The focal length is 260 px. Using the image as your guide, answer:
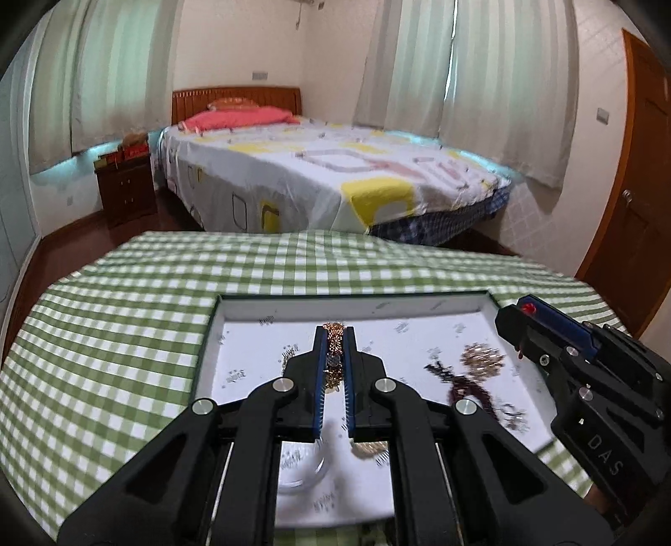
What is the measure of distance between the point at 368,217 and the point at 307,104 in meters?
2.457

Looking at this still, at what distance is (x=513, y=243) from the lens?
1.435 meters

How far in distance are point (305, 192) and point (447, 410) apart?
1.627 ft

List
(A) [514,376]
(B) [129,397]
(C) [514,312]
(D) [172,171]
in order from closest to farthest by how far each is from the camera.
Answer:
(C) [514,312], (B) [129,397], (A) [514,376], (D) [172,171]

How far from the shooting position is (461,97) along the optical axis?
4.068 feet

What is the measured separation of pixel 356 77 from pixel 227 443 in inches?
96.55

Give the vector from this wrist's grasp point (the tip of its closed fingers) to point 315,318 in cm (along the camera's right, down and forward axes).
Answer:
(-2.0, 1.6, 14.5)

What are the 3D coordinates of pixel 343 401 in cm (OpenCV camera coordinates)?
(0.7, 11.2, 20.3)

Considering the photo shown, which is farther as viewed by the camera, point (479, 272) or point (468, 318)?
point (479, 272)

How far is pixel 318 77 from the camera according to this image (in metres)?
2.061

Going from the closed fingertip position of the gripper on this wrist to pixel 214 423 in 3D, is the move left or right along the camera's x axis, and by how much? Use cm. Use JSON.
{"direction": "left", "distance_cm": 3.5}

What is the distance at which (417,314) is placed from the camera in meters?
0.295

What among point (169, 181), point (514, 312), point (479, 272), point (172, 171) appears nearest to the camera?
point (514, 312)

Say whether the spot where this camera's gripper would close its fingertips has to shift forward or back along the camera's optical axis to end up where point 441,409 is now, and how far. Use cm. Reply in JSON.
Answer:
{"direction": "back", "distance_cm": 6.1}

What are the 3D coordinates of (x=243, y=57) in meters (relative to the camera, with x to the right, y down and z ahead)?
(-0.864, -2.021, 1.706)

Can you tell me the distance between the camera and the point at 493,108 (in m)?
1.118

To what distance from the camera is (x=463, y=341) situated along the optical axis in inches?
10.54

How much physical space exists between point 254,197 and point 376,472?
65.3 cm

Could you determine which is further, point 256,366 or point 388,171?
point 388,171

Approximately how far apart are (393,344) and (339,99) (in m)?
2.415

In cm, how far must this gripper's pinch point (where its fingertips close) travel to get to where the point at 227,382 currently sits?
13.7

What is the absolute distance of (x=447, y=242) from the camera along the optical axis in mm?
987

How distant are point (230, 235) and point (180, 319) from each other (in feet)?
0.722

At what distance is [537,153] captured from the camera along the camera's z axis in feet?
3.456

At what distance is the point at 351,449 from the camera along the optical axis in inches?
6.58

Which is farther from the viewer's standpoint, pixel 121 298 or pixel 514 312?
pixel 121 298

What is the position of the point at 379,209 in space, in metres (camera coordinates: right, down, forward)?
(0.092, -0.128, 0.517)
